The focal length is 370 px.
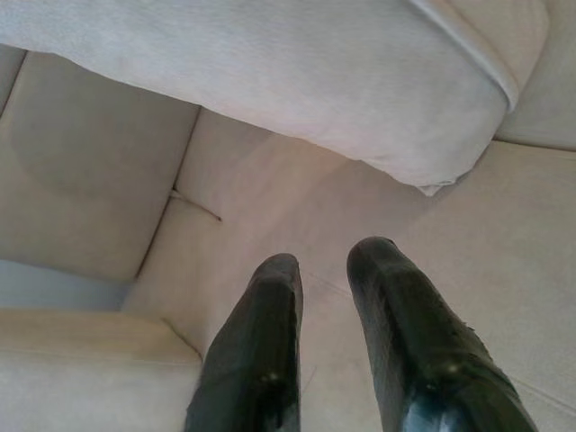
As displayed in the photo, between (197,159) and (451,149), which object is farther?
(197,159)

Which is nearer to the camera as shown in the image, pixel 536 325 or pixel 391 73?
pixel 391 73

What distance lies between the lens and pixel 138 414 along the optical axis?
718 mm

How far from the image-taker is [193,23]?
0.241 meters

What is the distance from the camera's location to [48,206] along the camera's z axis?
0.867m

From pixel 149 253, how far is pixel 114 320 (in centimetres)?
22.3

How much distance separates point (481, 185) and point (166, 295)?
748 millimetres

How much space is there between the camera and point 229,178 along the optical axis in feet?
2.764

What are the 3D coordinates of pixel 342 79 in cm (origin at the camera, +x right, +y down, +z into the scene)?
(3.8, -10.5, 27.8)

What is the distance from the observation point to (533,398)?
1.287 feet

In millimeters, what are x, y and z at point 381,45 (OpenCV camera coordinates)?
(65, -127, 270)

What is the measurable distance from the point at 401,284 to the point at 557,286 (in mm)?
426

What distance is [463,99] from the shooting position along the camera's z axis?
1.106 ft

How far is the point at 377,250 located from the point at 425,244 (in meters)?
0.429

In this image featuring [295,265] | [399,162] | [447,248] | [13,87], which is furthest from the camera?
[13,87]

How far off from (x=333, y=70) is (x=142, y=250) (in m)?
0.825

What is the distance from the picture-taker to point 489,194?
0.453 m

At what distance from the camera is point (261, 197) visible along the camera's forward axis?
0.764m

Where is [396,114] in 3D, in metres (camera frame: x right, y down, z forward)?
(0.089, -0.088, 0.316)

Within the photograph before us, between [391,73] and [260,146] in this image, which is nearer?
[391,73]

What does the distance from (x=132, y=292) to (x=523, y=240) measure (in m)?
0.930

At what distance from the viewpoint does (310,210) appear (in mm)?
647

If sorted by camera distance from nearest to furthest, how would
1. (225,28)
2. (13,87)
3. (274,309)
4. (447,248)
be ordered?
1. (274,309)
2. (225,28)
3. (447,248)
4. (13,87)
